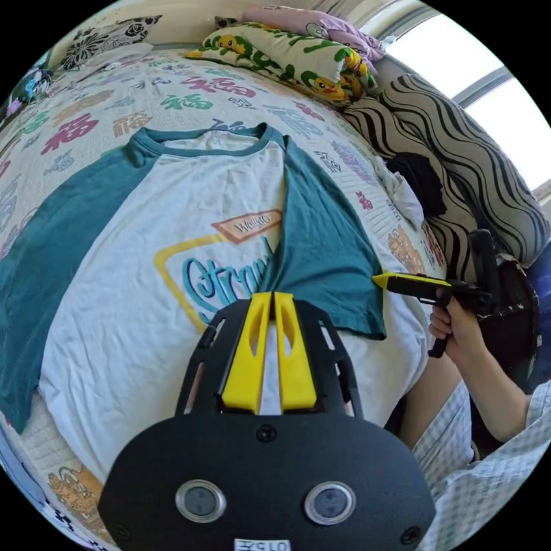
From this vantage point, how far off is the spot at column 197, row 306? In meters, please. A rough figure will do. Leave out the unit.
0.16
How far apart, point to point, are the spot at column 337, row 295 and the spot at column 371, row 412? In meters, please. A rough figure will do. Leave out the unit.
0.19
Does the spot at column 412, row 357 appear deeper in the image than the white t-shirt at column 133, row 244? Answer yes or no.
Yes
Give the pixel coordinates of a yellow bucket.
No yellow bucket in this image
